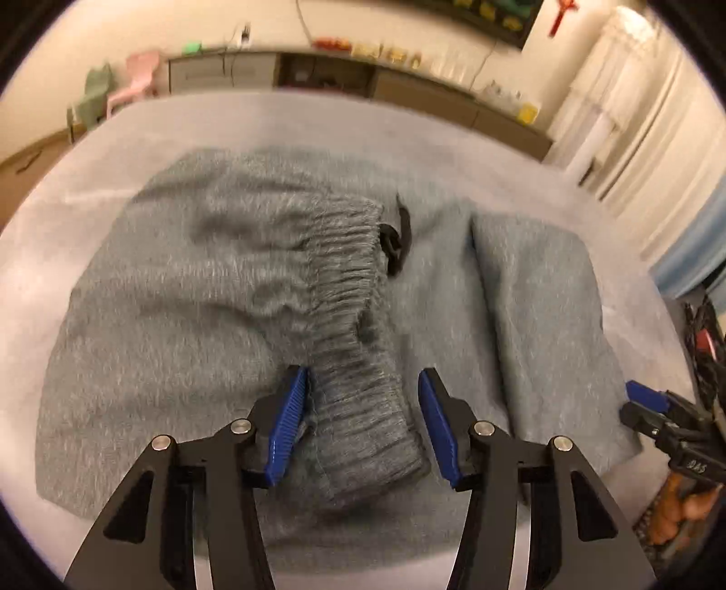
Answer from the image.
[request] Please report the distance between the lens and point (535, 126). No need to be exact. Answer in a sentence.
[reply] The camera depth at point (535, 126) is 1351 millimetres.
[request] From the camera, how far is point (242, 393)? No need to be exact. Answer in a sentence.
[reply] The estimated depth of point (242, 393) from the camera is 111 millimetres.
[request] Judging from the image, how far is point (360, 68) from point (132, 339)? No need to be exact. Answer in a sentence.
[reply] From point (360, 68) to point (132, 339) it is 1748 millimetres.
